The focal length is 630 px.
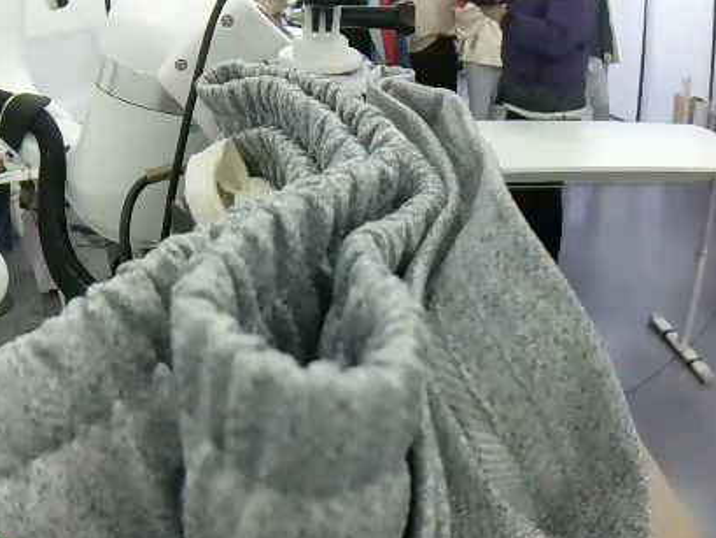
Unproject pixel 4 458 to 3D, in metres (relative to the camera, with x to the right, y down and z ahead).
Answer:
(-0.046, 0.024, 0.072)

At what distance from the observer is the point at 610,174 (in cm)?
175.3

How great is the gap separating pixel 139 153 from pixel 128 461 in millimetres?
264

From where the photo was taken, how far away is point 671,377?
2161 millimetres

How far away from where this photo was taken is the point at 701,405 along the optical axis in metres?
2.01

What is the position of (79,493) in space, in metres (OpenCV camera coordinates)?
(-0.036, 0.029, 0.073)

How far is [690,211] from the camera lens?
372.7 centimetres

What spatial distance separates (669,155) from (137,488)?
2.12 m

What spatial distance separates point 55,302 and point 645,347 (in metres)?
2.65

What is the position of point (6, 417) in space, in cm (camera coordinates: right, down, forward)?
(-4.5, 1.9, 7.2)

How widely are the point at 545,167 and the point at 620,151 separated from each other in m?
0.38

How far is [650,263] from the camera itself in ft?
9.99

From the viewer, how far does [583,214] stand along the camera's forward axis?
370.8cm

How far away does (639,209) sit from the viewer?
147.90 inches

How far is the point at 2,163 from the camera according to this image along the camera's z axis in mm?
2152

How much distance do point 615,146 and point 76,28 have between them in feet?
6.74

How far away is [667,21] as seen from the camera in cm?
474.6
